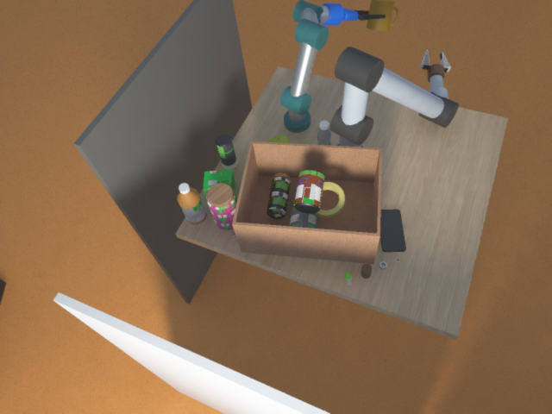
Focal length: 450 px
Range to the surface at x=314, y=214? 134 centimeters
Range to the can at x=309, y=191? 126 centimeters
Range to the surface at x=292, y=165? 146 centimeters
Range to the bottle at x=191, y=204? 136 centimeters
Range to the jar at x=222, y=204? 131 centimeters
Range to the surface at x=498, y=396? 181 centimeters
